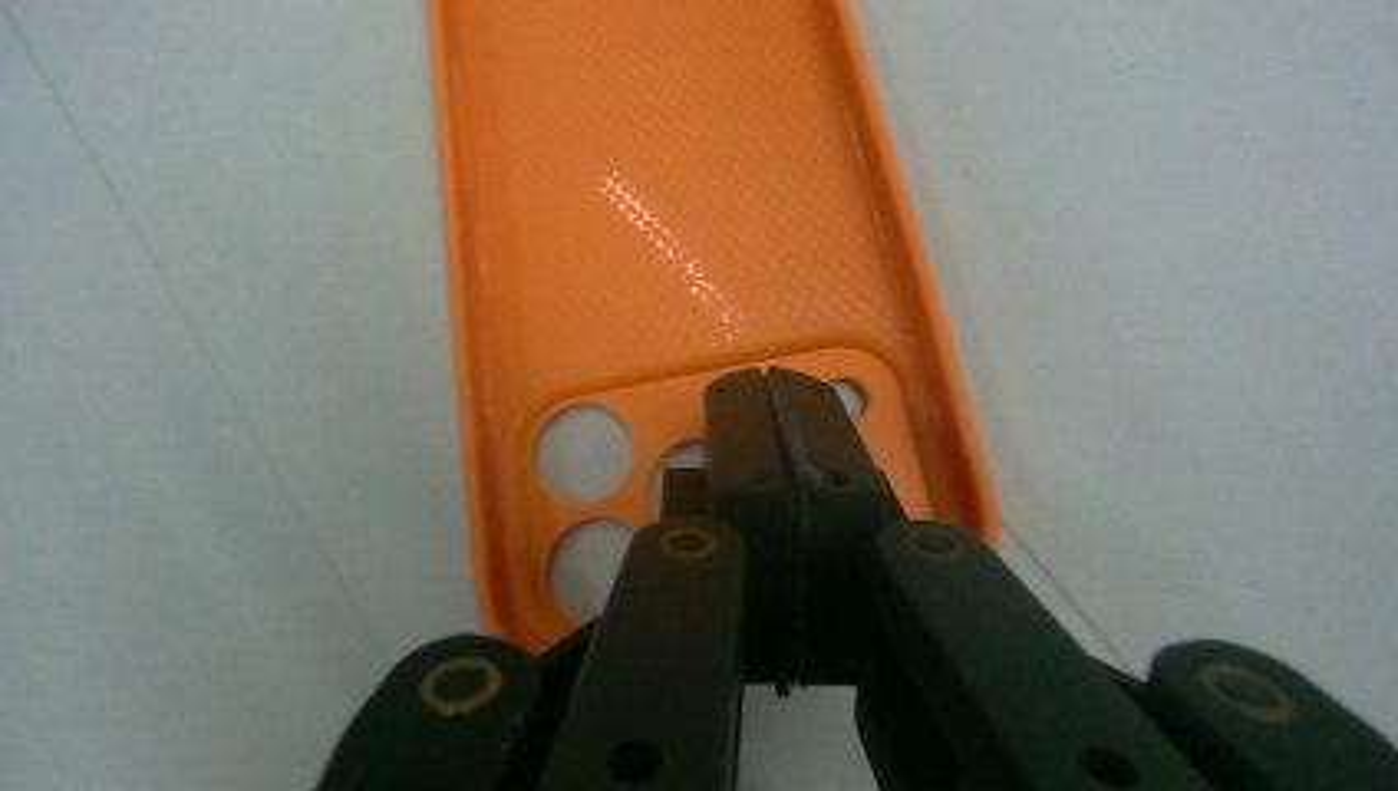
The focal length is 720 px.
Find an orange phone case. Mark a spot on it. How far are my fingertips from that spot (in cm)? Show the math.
Where the fingertips would meet: pixel (754, 436), depth ~ 11.2 cm
Orange phone case: pixel (680, 229), depth ~ 12.6 cm
Forward = object depth - fingertip depth = 12.6 - 11.2 = 1.4 cm
Right of the fingertips ~ -1.2 cm
Down from the fingertips ~ -3.6 cm
Total distance = sqrt(forward**2 + right**2 + down**2) = sqrt(1.4**2 + (-1.2)**2 + (-3.6)**2) = 4.0 cm
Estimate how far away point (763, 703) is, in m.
0.107
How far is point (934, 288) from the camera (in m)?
0.118
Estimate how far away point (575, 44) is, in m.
0.137
